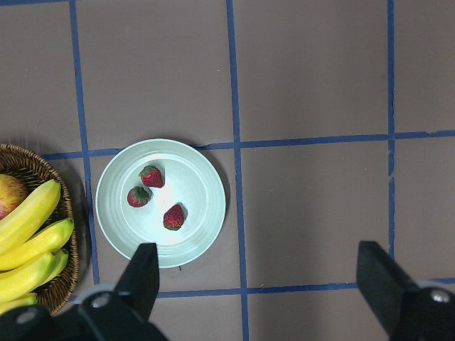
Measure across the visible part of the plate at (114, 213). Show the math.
True size ≈ 19.7 cm
Opposite edges: (98, 184), (224, 220)
Size in pixels = √((224 − 98)² + (220 − 184)²) = 131 px
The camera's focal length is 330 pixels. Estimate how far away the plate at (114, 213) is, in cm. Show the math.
Depth = focal length × true size ÷ size in pixels = 330 × 19.7 ÷ 131 = 49.6 cm
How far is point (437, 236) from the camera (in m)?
0.527
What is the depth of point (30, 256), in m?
0.467
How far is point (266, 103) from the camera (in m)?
0.508
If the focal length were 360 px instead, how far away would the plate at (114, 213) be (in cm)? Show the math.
Depth = focal length × true size ÷ size in pixels = 360 × 19.7 ÷ 131 = 54.1 cm
